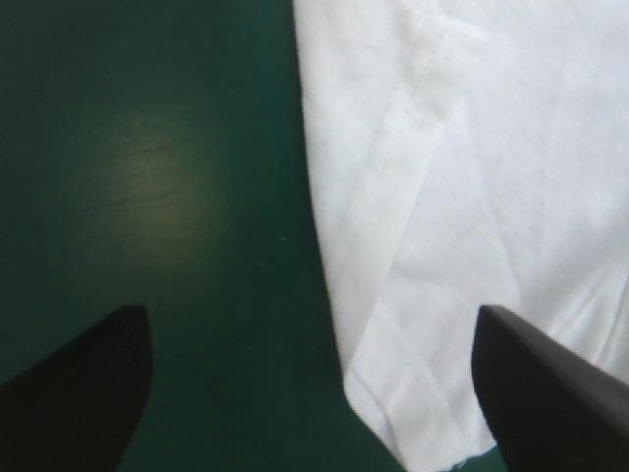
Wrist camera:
(1) What's the range from the camera to the spot at (58,344)? Round it.
Solution: 20 centimeters
(2) What's the distance to the spot at (369,81) from the camera position? Round it.
Solution: 17 centimeters
(3) From where this photo was taken, how far away is the spot at (224,448)? Round it.
Solution: 21 centimeters
